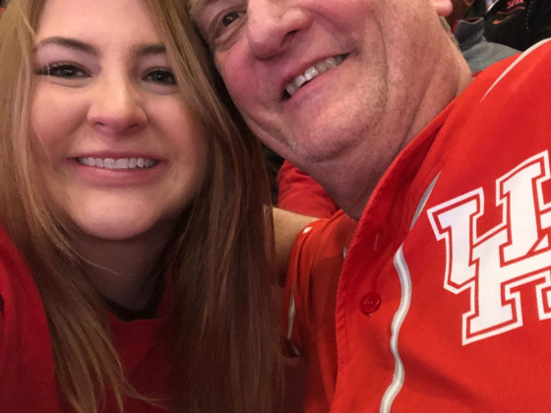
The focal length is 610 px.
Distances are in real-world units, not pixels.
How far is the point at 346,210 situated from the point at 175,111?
357 mm

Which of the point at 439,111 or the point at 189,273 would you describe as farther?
the point at 189,273

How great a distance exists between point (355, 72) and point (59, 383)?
0.71m

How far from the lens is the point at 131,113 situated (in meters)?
1.07

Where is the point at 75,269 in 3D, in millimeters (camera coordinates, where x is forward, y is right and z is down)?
(1134, -356, 115)

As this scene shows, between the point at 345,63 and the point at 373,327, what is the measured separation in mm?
421

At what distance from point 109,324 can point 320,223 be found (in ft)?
1.63

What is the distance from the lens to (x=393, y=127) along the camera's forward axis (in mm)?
933

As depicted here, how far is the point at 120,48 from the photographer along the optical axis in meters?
1.10

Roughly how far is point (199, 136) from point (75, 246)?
308 mm

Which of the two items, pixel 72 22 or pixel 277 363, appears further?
pixel 277 363

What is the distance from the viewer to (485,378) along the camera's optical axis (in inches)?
23.8

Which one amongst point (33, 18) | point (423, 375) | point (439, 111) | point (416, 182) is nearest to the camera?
point (423, 375)

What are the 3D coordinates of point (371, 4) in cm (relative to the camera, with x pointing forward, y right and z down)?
(96, 15, -32)

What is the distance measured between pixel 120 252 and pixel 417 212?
66 cm

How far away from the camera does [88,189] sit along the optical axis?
3.64ft

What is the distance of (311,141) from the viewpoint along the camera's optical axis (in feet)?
3.16

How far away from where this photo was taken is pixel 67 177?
1.13 m

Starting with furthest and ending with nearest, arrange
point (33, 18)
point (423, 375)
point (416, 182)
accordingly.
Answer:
1. point (33, 18)
2. point (416, 182)
3. point (423, 375)

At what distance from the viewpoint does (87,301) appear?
3.72 ft

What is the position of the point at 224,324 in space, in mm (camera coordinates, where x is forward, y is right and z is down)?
(1274, -104, 245)

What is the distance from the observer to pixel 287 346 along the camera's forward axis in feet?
4.44
